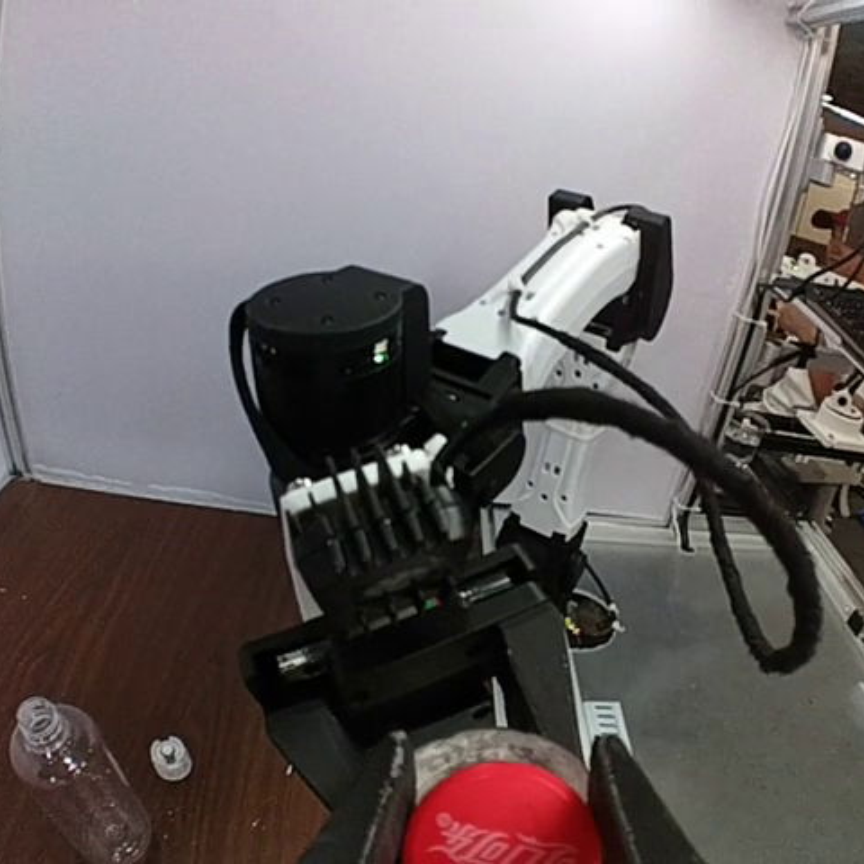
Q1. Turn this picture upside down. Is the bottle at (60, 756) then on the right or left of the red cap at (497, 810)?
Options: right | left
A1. right

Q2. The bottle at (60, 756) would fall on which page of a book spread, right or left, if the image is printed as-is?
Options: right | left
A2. left

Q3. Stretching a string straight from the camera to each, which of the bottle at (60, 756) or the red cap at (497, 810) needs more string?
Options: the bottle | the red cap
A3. the bottle

